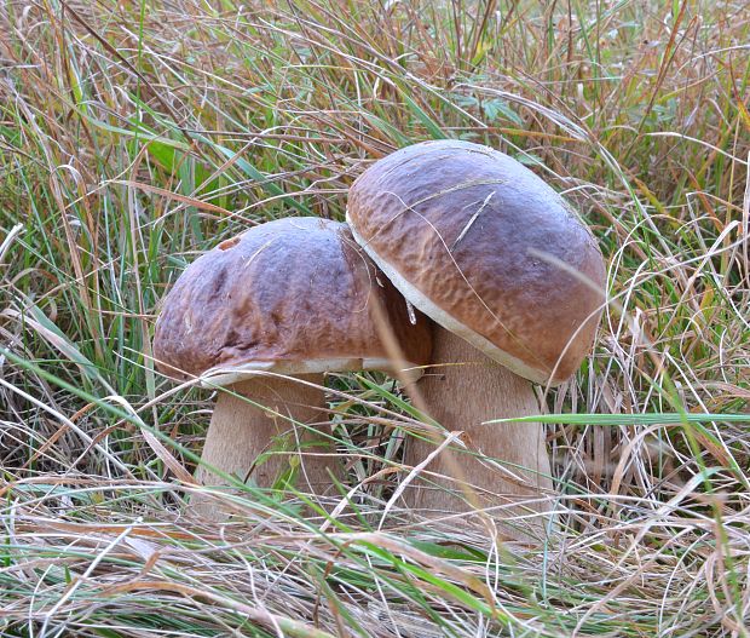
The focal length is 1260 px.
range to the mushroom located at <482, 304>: 54 cm.
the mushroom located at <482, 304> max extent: 18 cm.
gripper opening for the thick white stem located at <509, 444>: 7 cm.
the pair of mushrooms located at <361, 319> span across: 20 cm.
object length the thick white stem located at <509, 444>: 10 cm.
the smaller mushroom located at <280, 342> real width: 12 cm.
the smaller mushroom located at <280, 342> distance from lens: 55 cm.
